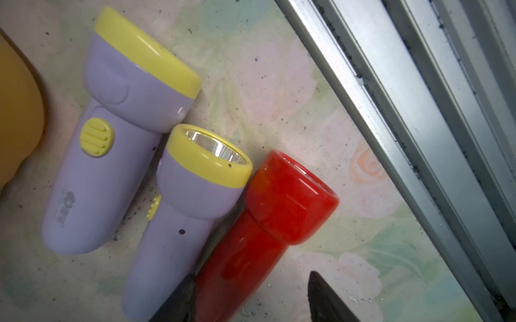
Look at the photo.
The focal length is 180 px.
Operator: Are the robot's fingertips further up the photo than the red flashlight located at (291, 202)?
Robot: no
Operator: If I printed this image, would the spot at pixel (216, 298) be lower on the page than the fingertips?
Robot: yes
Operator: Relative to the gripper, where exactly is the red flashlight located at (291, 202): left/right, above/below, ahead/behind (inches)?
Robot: right: 0.7 in, up: 1.5 in and forward: 0.3 in
